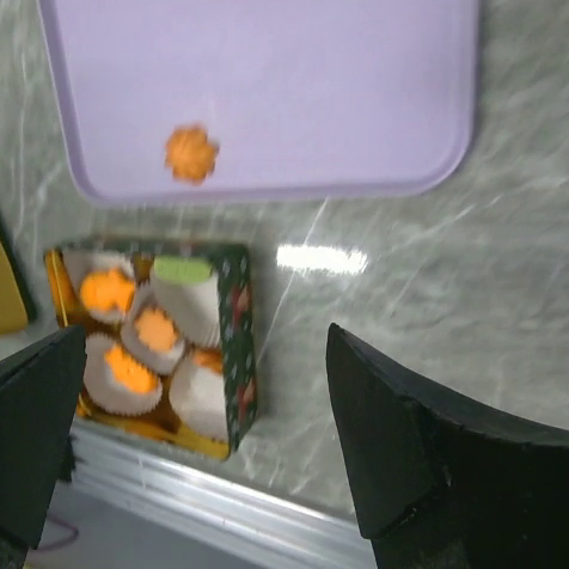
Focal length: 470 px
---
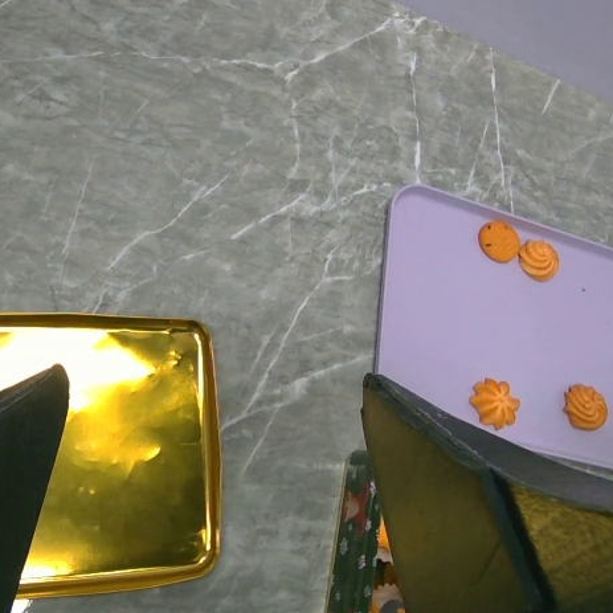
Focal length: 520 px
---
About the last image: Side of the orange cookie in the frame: right.
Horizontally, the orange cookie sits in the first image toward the left.
